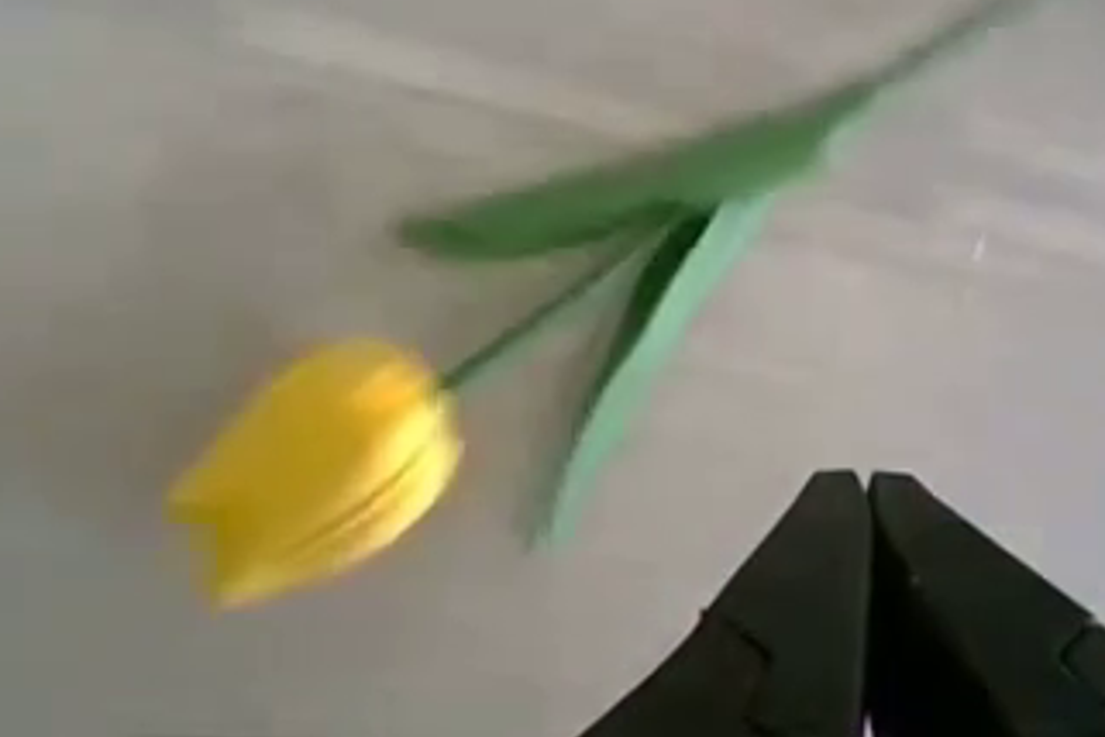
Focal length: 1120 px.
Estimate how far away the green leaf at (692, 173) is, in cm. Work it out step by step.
True size ≈ 8.9 cm
Opposite edges: (432, 253), (837, 129)
Size in pixels = √((837 − 432)² + (253 − 129)²) = 424 px
Distance = focal length × true size ÷ size in pixels = 1120 × 8.9 ÷ 424 = 23.5 cm
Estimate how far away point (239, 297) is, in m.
0.197
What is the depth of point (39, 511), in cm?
18.8
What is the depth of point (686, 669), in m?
0.066
